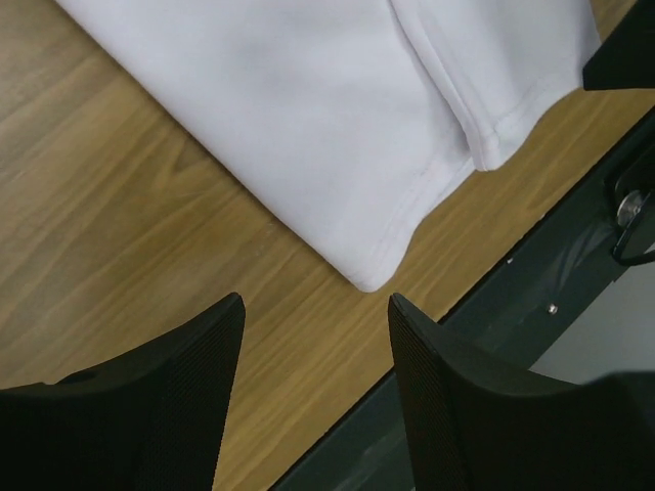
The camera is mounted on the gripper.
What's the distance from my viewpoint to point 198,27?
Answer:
I'd estimate 143 millimeters.
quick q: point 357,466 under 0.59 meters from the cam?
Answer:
Yes
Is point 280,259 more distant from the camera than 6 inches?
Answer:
Yes
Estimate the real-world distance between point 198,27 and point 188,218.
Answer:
I'd say 72 millimeters.
